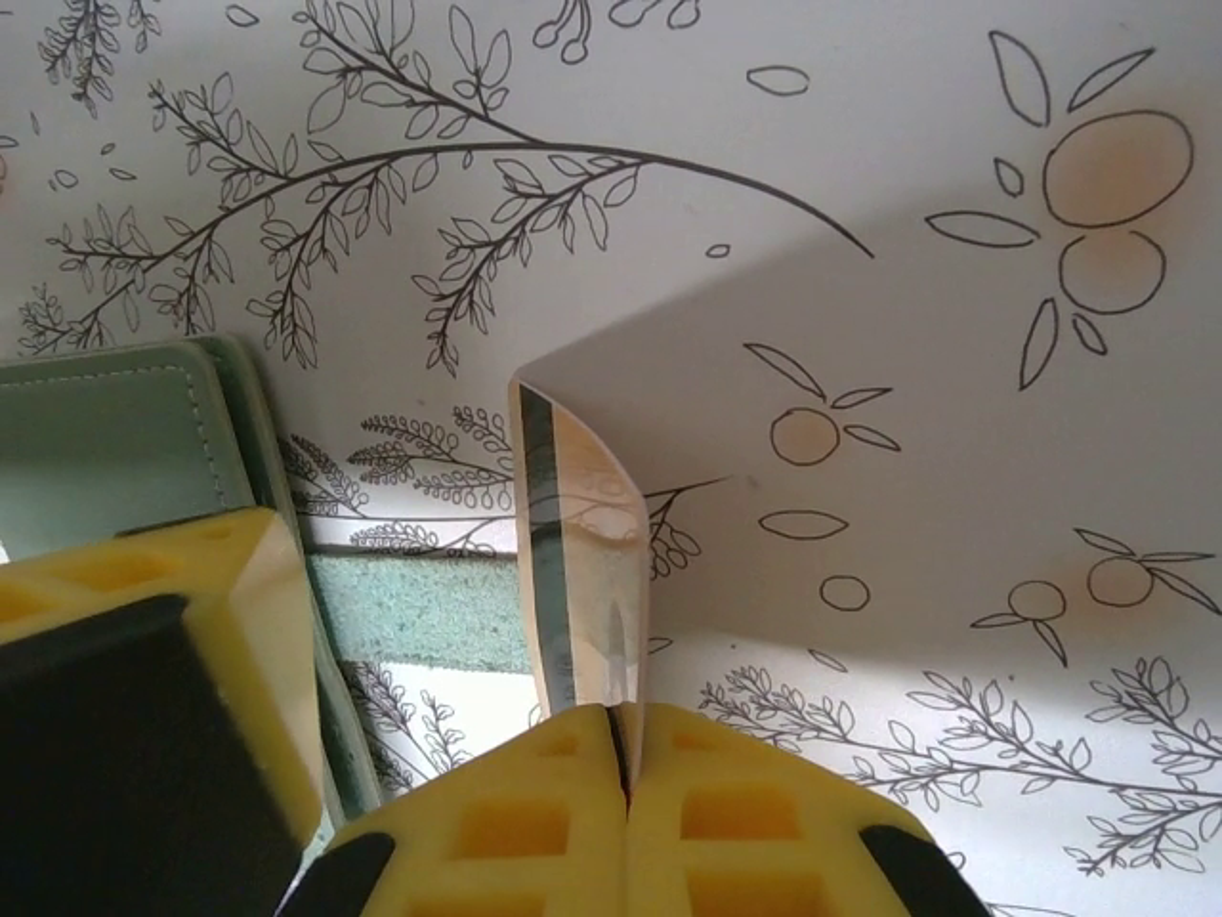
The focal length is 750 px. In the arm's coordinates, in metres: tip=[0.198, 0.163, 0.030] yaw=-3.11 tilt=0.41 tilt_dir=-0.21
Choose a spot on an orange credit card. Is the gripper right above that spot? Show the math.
Orange credit card: pixel (579, 554)
Where the gripper would land: (682, 643)
Error right in the picture ≈ -0.016 m
Error up in the picture ≈ 0.013 m
Picture right, in the arm's axes = (cos(yaw), sin(yaw)) = (cos(-3.11), sin(-3.11)) = (-1.000, -0.032)
Picture up, in the arm's axes = (-sin(yaw), cos(yaw)) = (0.032, -1.000)
Move = error right × picture right + error up × picture up = -0.016 × (-1.000, -0.032) + 0.013 × (0.032, -1.000) = (0.016, -0.012) m
Target = tip + move = (0.198, 0.163) + (0.016, -0.012) = (0.214, 0.151) m
Length of the move = √(0.016² + (-0.012)²) = 0.02000 m
Lined up (within 0.02 m)? 0.02000 ≥ 0.02, so no
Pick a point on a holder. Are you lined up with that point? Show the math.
Holder: pixel (115, 444)
Where the gripper would land: (682, 643)
Error right in the picture ≈ -0.102 m
Error up in the picture ≈ 0.025 m
Picture right, in the arm's axes = (cos(yaw), sin(yaw)) = (cos(-3.11), sin(-3.11)) = (-1.000, -0.032)
Picture up, in the arm's axes = (-sin(yaw), cos(yaw)) = (0.032, -1.000)
Move = error right × picture right + error up × picture up = -0.102 × (-1.000, -0.032) + 0.025 × (0.032, -1.000) = (0.103, -0.022) m
Target = tip + move = (0.198, 0.163) + (0.103, -0.022) = (0.301, 0.141) m
Length of the move = √(0.103² + (-0.022)²) = 0.105 m
Lined up (within 0.02 m)? 0.105 ≥ 0.02, so no
